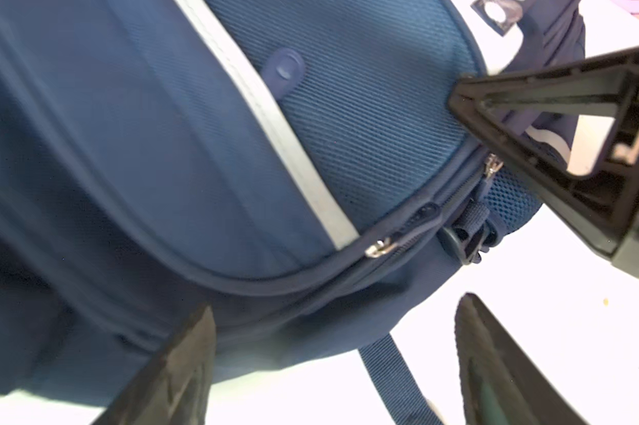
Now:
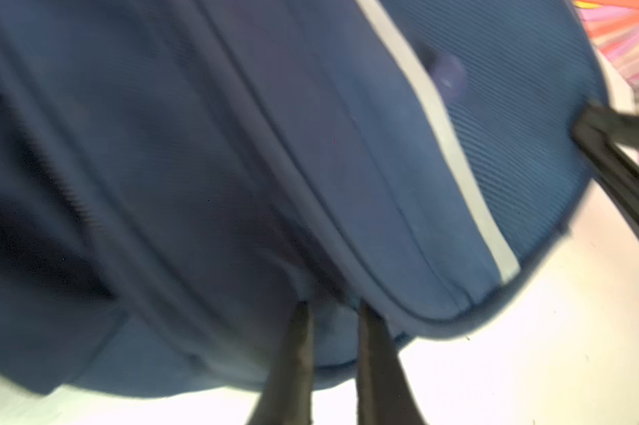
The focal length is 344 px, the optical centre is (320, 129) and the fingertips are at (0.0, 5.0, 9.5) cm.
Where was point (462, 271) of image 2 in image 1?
[289, 239]
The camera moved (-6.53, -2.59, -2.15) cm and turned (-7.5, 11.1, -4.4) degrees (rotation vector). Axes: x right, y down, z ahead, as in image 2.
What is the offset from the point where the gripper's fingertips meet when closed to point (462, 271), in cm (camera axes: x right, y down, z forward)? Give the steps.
In image 1: (289, 239)
Lens distortion: small
Corrected for the turn = (289, 239) rotated by (7.5, -11.1, 4.4) degrees = (215, 189)
Shift in x = 215 - 462 = -247 px
Pixels from centre = 215 - 320 = -105 px
Depth = (focal length * move right - pixels from centre * move ahead) / shift = (344 * (-6.53) - (-105) * (-2.15)) / (-247) = (-2246.32 - 225.75) / (-247) = -2472.07 / (-247) = 10.0 cm
Right of the camera ~ 4.1 cm
Down from the camera ~ 3.9 cm
From the fingertips = (right, down, depth) - fingertips = (4.1, 3.9, 10.0) - (0.0, 5.0, 9.5) = (4.1, -1.1, 0.5) cm
Between the fingers? maybe
